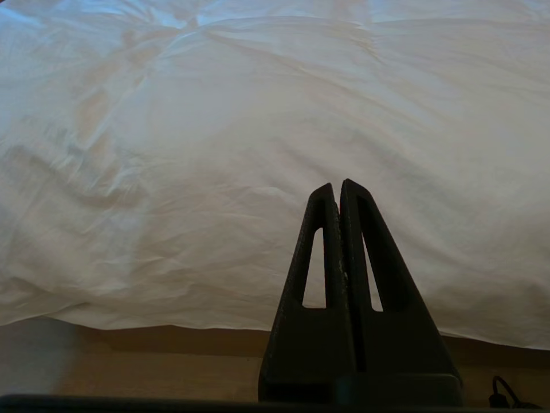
A string stretched from the floor at (109, 361) to point (197, 206) would measure 62.0 centimetres.
In this image, the depth of the floor at (109, 361) is roughly 83.0 centimetres.
Point (197, 206) lies at roughly 39.0 centimetres from the camera.
